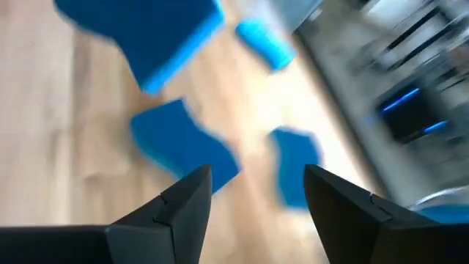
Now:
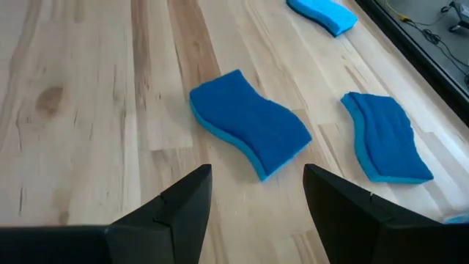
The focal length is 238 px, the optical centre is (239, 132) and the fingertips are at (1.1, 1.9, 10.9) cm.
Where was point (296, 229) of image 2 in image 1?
[217, 254]
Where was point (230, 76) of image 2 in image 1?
[172, 105]
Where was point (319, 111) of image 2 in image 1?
[249, 144]
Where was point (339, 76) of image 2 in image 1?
[272, 111]
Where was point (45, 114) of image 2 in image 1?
out of view
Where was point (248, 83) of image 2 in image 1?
[188, 113]
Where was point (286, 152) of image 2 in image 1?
[218, 181]
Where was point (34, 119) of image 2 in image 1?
out of view
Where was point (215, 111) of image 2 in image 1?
[154, 140]
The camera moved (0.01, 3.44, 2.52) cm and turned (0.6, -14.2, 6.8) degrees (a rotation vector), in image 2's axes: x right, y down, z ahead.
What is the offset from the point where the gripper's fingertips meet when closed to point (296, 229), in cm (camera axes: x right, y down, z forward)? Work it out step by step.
In image 1: (217, 254)
Lens distortion: small
Without the rotation = (217, 254) rotated by (-0.6, 14.2, -6.8) degrees = (291, 257)
Disparity in y = 257 - 229 = 28 px
Pixels from centre = 257 - 132 = 125 px
Depth = (focal length * move down - pixels from centre * move ahead) / disparity = (238 * 3.44 - 125 * 2.52) / 28 = (818.72 - 315) / 28 = 503.72 / 28 = 18.0 cm
Right of the camera = (x - centre x) * depth / focal length = (296 - 239) * 18.0 / 238 = 4.3 cm
Down from the camera = (y - centre y) * depth / focal length = (229 - 132) * 18.0 / 238 = 7.3 cm
From the fingertips = (right, down, depth) - fingertips = (4.3, 7.3, 18.0) - (1.1, 1.9, 10.9) = (3.2, 5.4, 7.1) cm
Is that point where the fingertips would close? no
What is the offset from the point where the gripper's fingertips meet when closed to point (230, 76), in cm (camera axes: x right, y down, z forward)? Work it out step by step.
In image 1: (172, 105)
Lens distortion: small
Without the rotation = (172, 105) rotated by (-0.6, 14.2, -6.8) degrees = (230, 113)
Disparity in y = 113 - 76 = 37 px
Pixels from centre = 113 - 132 = -19 px
Depth = (focal length * move down - pixels from centre * move ahead) / disparity = (238 * 3.44 - (-19) * 2.52) / 37 = (818.72 - (-47.88)) / 37 = 866.6 / 37 = 23.4 cm
Right of the camera = (x - centre x) * depth / focal length = (230 - 239) * 23.4 / 238 = -0.9 cm
Down from the camera = (y - centre y) * depth / focal length = (76 - 132) * 23.4 / 238 = -5.5 cm
From the fingertips = (right, down, depth) - fingertips = (-0.9, -5.5, 23.4) - (1.1, 1.9, 10.9) = (-2.0, -7.4, 12.5) cm
Is that point where the fingertips would close? no
